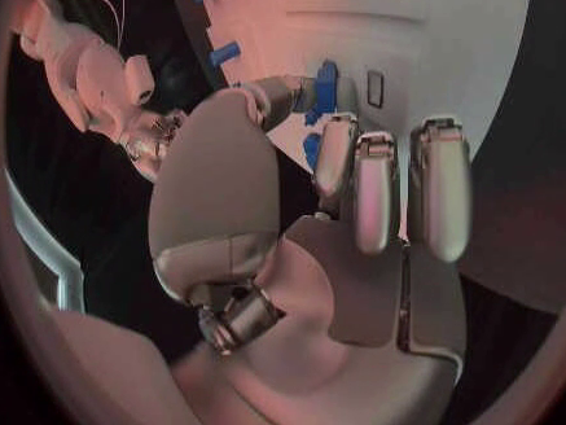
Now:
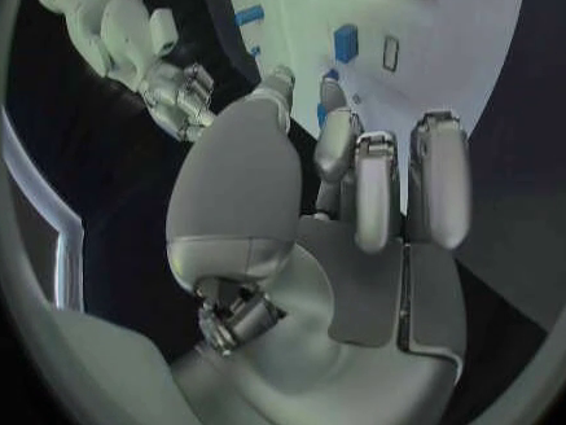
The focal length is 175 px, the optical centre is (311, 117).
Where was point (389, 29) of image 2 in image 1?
[372, 63]
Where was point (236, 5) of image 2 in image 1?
[214, 42]
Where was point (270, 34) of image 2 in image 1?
[249, 72]
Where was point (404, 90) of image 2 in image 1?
[393, 126]
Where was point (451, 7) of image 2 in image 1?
[443, 32]
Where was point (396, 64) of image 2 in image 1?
[382, 99]
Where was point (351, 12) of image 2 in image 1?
[330, 46]
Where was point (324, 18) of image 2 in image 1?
[300, 54]
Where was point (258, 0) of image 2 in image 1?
[233, 37]
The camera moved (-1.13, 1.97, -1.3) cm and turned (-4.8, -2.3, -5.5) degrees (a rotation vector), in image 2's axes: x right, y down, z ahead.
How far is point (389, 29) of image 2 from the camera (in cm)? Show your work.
In image 1: (372, 63)
Lens distortion: too large to triangulate
Depth by eye ≈ 11.9 cm
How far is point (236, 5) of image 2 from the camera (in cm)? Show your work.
In image 1: (214, 42)
Lens distortion: too large to triangulate
Depth by eye ≈ 30.2 cm
